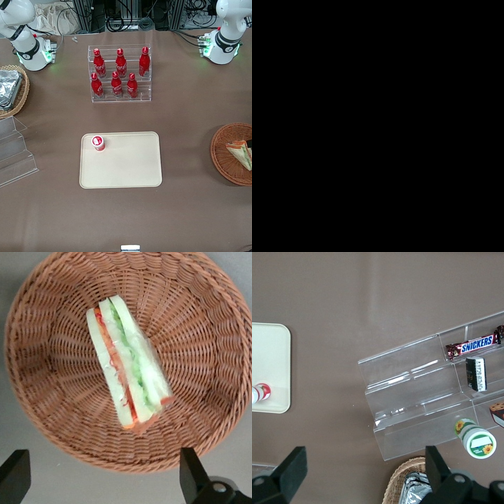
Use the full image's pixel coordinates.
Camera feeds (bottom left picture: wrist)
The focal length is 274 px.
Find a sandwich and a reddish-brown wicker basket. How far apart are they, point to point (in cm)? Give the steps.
Sandwich: pixel (127, 368), depth ≈ 27.1 cm
Reddish-brown wicker basket: pixel (213, 329), depth ≈ 33.7 cm
Difference across the image ≈ 11.2 cm
Depth difference = 33.7 - 27.1 = 6.6 cm
Straight-line distance = √(difference across the image² + depth difference²) = √(11.2² + 6.6²) = 13.0 cm
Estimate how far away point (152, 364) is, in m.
0.28
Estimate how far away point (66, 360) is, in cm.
36.3
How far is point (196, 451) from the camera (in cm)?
33.5
